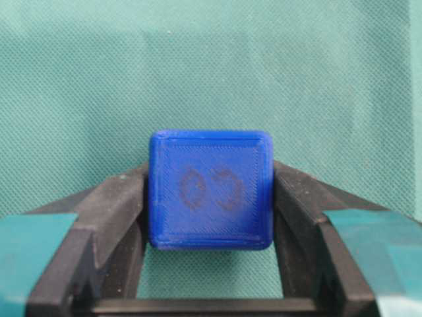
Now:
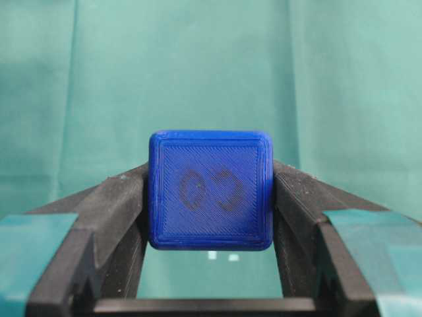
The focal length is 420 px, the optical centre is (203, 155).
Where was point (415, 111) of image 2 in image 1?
out of view
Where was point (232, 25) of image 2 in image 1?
out of view
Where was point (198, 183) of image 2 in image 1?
moved
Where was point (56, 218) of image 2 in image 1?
on the gripper
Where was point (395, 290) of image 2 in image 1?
on the gripper
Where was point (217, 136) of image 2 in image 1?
moved
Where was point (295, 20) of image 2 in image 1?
out of view
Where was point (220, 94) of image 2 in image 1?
out of view
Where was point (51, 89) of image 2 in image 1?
out of view
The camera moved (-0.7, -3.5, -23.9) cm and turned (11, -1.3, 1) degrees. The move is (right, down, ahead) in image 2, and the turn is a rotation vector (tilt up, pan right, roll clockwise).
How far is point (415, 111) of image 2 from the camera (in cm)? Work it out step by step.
Same point in image 1: out of view, so can't triangulate
Depth by eye ≈ 43.3 cm
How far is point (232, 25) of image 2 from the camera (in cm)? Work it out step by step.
Same point in image 1: out of view, so can't triangulate
Depth by eye ≈ 46.2 cm
